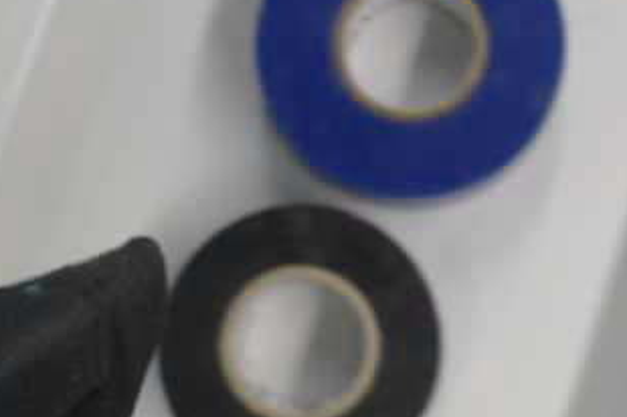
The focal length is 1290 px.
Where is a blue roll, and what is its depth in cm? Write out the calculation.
Position in the image: (377, 150)
Opposite edges: (257, 46), (563, 46)
Size in pixels = 563 - 257 = 306 px
Actual size: about 7.4 cm
Depth = focal length * actual size / size in pixels = 1290 * 7.4 / 306 = 31.2 cm
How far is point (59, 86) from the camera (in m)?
0.335
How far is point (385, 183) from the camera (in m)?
0.309
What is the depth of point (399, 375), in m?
0.299
